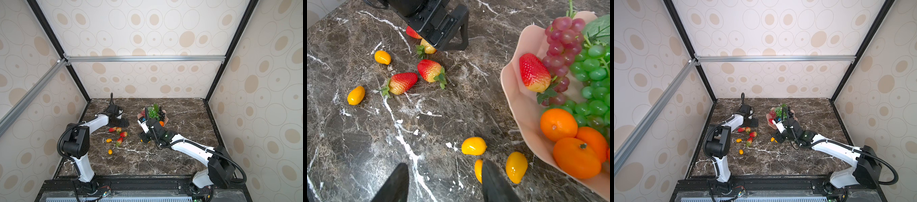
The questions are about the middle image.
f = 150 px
For my lab report, what is the width of the strawberry seen at (x=534, y=72)? (in centimetres) A rough figure will do. roughly 4 cm
Estimate how far the pink fruit bowl seen at (x=513, y=93) lies from the strawberry seen at (x=534, y=72) in the physical scene. (in centimetres) A rough figure will do. roughly 4 cm
Find the distance between the strawberry seen at (x=534, y=72) and the camera. (in centimetres) A rough figure will do. roughly 23 cm
The pink fruit bowl seen at (x=513, y=93) — depth? (in centimetres) A rough figure will do. roughly 23 cm
